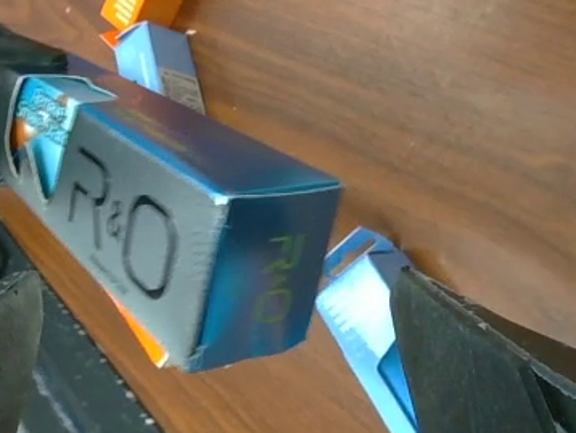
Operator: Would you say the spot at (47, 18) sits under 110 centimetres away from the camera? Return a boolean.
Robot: True
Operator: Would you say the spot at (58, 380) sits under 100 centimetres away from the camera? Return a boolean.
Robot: True
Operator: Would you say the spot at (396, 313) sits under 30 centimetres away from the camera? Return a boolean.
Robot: True
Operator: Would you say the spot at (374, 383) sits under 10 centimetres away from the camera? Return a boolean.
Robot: False
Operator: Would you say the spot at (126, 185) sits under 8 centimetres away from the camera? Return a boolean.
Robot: False
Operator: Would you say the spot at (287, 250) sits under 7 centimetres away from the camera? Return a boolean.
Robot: False
